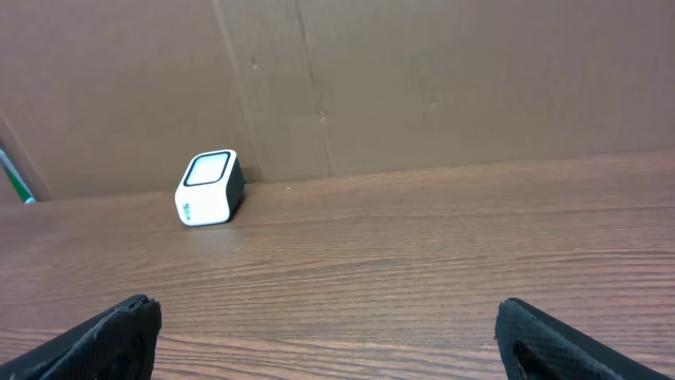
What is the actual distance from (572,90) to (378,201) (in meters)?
0.340

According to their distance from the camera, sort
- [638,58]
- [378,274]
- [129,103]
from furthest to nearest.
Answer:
[129,103] > [638,58] > [378,274]

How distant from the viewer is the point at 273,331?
13.18 inches

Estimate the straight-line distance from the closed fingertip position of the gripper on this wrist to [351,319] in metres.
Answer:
0.255

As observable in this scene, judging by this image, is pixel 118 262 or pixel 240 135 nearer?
pixel 118 262

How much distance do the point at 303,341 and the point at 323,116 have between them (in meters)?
0.404

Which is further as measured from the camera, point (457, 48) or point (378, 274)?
point (457, 48)

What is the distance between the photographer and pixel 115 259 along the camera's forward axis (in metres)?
0.520

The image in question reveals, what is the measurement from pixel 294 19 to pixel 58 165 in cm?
72.5

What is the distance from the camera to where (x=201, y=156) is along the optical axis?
0.620 meters

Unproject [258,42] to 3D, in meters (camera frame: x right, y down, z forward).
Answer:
(-0.128, -0.247, 0.578)

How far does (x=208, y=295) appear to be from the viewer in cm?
40.4

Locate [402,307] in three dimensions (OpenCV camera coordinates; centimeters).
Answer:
(6.6, 11.6, 33.4)

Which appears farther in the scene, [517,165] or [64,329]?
[517,165]

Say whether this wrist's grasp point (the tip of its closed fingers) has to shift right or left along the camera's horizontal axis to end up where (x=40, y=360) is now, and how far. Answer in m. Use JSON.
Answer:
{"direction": "left", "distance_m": 0.051}

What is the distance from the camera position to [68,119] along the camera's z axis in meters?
0.764

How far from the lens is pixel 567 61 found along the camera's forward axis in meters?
0.500

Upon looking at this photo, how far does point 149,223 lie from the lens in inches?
24.31

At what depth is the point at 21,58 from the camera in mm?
712

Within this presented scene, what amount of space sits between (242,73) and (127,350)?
0.593 meters

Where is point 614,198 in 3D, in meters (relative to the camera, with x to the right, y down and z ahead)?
(0.355, 0.013, 0.430)

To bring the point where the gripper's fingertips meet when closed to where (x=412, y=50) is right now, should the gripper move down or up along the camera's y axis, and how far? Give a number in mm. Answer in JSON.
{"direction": "up", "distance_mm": 252}

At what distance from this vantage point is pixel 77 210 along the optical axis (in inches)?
29.21

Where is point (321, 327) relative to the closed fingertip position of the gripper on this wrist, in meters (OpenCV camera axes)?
(-0.013, 0.099, 0.235)

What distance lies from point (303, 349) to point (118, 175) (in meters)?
0.713

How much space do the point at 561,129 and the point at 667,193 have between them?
16.8 cm

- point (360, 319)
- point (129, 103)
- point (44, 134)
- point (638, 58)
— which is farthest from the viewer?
point (44, 134)
